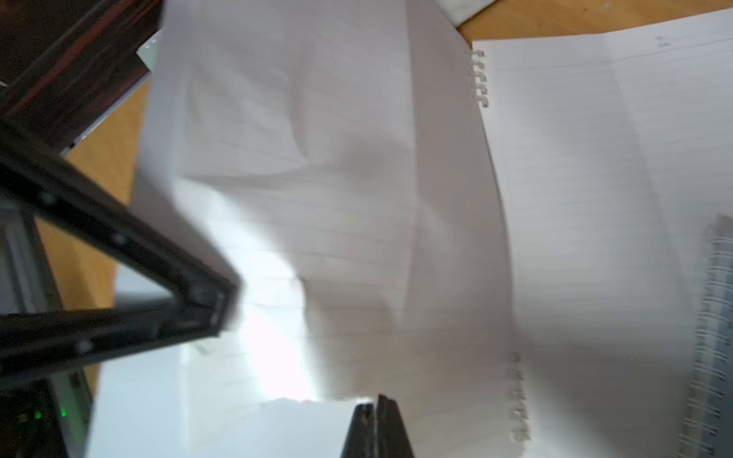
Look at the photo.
| depth order the page at (x=323, y=179) vs point (x=385, y=429) - farther | The page at (x=323, y=179). |
| farthest of point (x=623, y=391) and the notebook at (x=618, y=204) | The notebook at (x=618, y=204). |
| the notebook at (x=618, y=204) ↔ the page at (x=323, y=179) distance | 0.193 meters. |
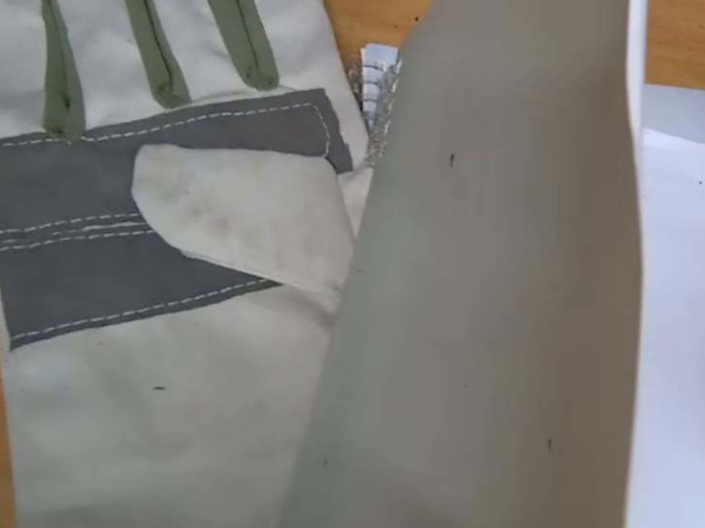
| depth order point (x=197, y=429) vs point (x=93, y=149) - farther | Point (x=93, y=149). |
| farthest of point (x=258, y=94) and point (x=205, y=364) | Point (x=258, y=94). |
| point (x=258, y=94) ↔ point (x=247, y=28) distance | 0.036 meters. |
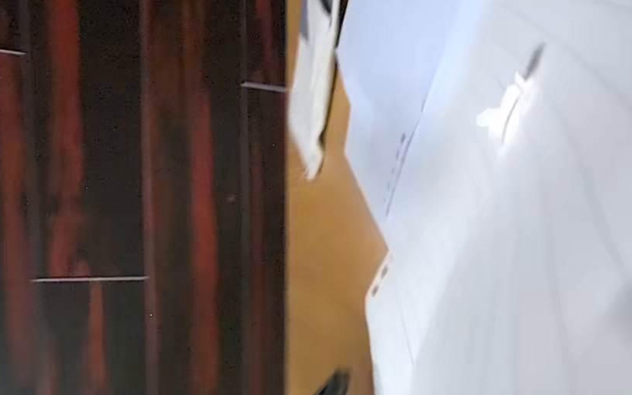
| point (x=239, y=290) ↔ point (x=100, y=34) distance | 0.310 meters. |
